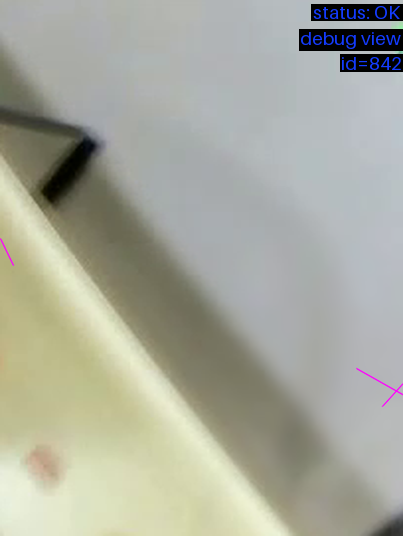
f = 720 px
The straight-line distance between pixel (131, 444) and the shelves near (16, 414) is 3.4 in.
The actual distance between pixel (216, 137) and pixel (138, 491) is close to 11.2 in.
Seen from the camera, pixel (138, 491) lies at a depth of 16.0 in.
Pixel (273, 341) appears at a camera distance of 21.3 in.
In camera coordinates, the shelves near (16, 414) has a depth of 17.6 in.
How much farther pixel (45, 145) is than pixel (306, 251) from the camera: 4.2 in.
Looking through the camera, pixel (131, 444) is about 16.1 in away.
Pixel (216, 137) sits 22.1 in from the camera.
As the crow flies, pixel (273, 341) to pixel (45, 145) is 10.8 in.
